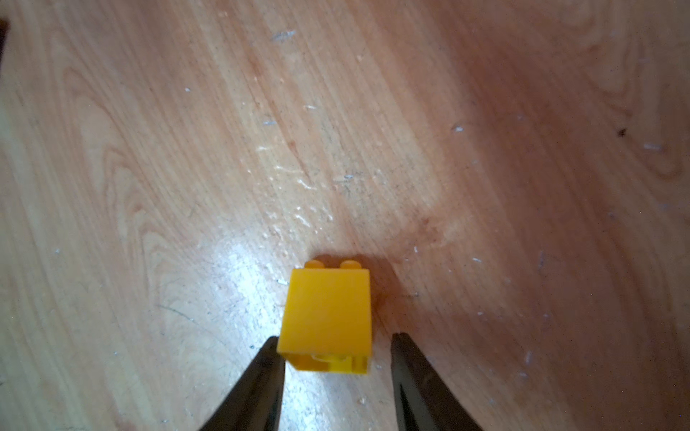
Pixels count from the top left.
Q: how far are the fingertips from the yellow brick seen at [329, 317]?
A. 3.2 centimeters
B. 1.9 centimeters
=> B.
